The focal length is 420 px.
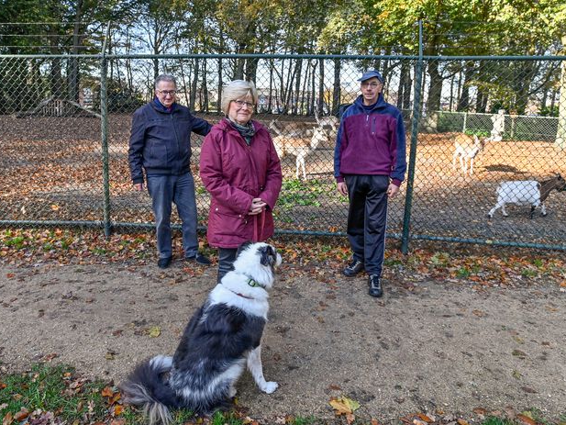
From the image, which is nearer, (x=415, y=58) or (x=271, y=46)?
(x=415, y=58)

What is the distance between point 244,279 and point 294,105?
22.9ft

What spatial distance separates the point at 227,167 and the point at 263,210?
0.46m

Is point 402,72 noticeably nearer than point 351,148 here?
No

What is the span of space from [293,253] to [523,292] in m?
2.58

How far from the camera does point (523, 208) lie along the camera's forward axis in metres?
7.24

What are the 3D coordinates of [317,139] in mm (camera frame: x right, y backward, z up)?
(813, -9747, 1696)

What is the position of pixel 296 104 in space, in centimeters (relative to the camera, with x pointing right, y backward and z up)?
(30, -909, 236)

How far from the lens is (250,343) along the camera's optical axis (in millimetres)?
2656

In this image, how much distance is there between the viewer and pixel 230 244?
11.1 ft

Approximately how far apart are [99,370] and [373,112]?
3241mm

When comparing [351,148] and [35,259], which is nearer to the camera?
[351,148]

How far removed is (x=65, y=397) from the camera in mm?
2737

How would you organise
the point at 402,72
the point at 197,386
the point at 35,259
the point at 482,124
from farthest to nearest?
the point at 482,124 > the point at 402,72 > the point at 35,259 > the point at 197,386

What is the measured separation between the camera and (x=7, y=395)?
2.74 metres

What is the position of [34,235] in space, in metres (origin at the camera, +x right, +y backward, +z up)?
(-3.43, -5.68, -0.32)

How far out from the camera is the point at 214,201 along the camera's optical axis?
3.36 m

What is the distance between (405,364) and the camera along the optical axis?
315 cm

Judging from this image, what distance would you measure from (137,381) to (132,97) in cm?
951

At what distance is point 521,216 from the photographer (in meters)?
6.87

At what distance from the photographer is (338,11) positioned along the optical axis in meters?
16.4

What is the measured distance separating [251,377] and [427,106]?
412 inches

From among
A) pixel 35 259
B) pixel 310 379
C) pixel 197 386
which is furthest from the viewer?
pixel 35 259
